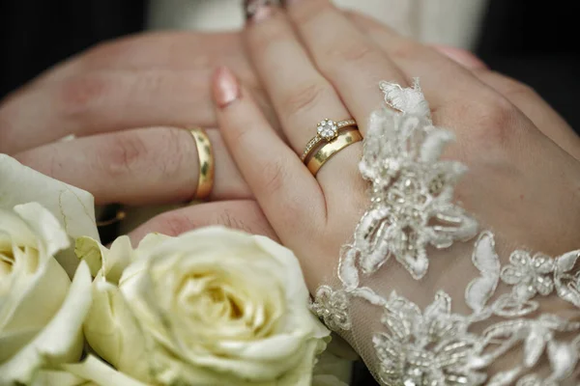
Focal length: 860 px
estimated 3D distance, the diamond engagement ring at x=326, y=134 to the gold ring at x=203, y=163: 45 millimetres
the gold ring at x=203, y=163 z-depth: 259 millimetres
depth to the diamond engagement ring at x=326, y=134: 232 millimetres
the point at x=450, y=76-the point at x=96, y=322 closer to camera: The point at x=96, y=322
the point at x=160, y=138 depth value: 259 millimetres
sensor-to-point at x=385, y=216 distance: 208 millimetres
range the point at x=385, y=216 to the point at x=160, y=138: 84 millimetres
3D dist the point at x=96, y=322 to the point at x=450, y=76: 121 millimetres
